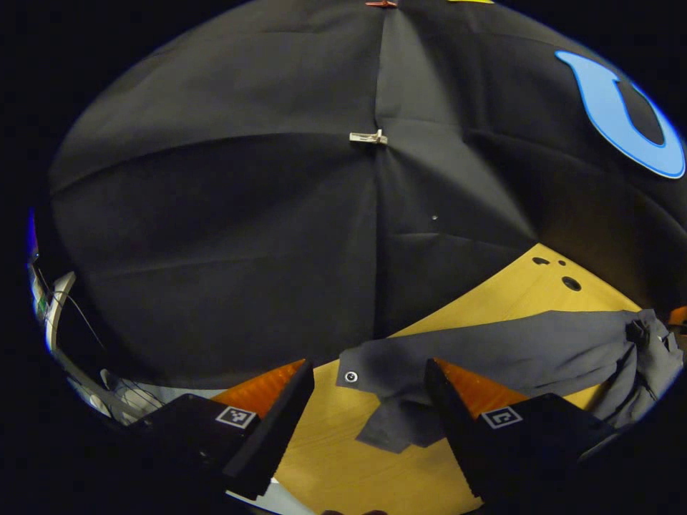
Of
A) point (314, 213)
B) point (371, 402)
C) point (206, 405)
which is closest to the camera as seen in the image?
point (206, 405)

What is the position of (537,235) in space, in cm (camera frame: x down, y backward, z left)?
(-7.0, -43.3, -49.7)

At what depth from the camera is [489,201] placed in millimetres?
469

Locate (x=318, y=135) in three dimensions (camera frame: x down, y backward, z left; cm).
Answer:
(-29.7, -42.8, 6.2)

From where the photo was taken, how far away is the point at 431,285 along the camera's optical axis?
0.593 m

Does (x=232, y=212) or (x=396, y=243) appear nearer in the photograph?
(x=232, y=212)

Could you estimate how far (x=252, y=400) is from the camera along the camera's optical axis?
86 millimetres

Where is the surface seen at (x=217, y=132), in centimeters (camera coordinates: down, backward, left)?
(-27.6, -33.7, 25.7)

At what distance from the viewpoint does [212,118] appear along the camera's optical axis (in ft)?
1.043

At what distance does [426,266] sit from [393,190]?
24.5 cm

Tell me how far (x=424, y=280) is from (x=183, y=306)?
62.1 cm

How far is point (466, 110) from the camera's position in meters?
0.394

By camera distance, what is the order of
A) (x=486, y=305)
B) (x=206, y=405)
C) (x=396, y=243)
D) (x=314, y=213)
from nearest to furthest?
(x=206, y=405) → (x=486, y=305) → (x=314, y=213) → (x=396, y=243)

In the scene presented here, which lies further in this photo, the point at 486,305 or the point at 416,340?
the point at 486,305

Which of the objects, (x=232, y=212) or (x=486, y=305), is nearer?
(x=486, y=305)

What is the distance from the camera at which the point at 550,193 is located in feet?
1.092

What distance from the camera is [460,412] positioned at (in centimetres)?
7.0

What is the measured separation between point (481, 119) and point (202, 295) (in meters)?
0.796

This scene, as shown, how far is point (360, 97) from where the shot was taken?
422 mm

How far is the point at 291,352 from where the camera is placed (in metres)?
0.581

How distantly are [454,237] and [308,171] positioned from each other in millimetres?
406

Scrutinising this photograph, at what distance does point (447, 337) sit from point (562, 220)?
440 mm

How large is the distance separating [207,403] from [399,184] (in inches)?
22.49
